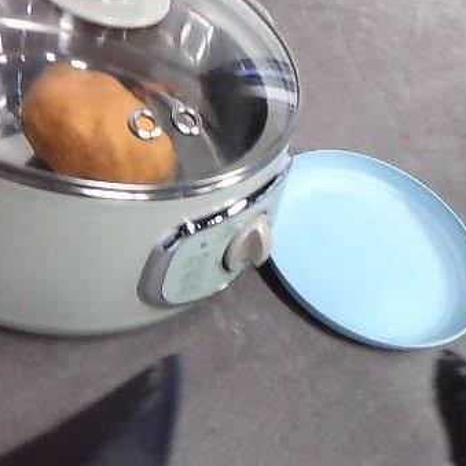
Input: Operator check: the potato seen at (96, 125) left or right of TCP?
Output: Left.
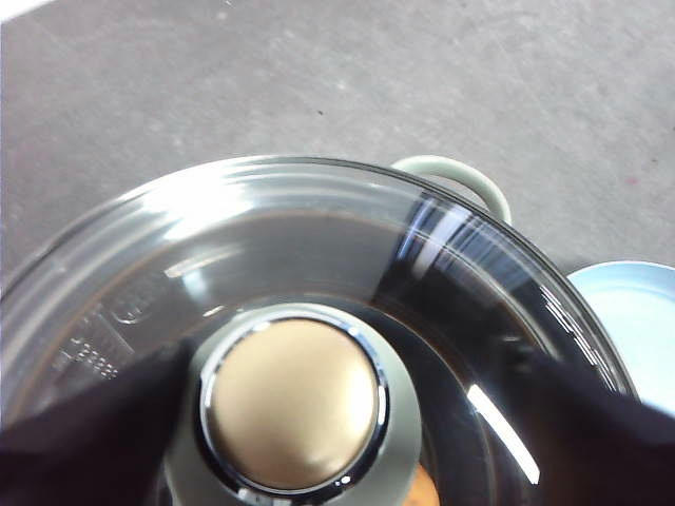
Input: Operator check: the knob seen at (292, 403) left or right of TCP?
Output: Left.
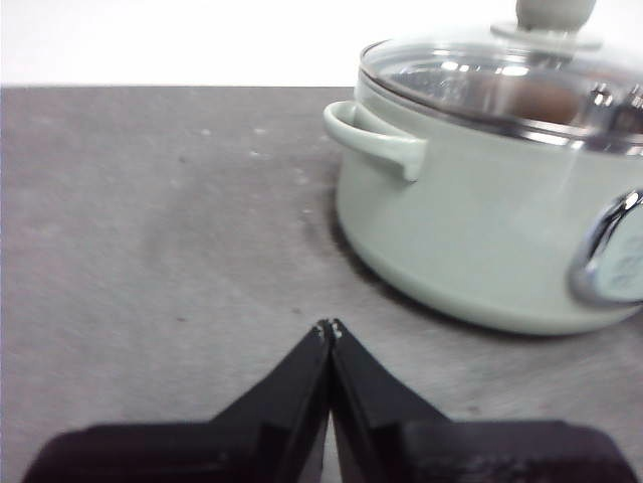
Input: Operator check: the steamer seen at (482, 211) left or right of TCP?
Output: Right.
